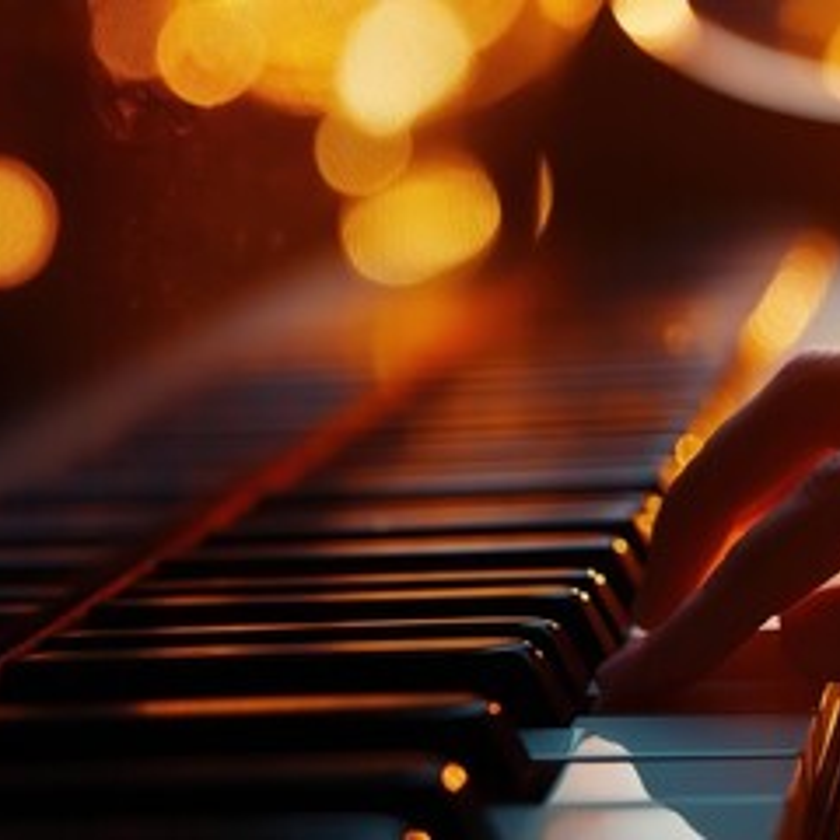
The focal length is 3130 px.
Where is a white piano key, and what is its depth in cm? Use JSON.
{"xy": [670, 736], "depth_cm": 53.3}
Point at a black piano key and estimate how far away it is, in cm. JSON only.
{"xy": [299, 673], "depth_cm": 54.0}
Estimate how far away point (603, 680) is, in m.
0.551
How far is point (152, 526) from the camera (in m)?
0.623
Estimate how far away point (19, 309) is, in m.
0.614
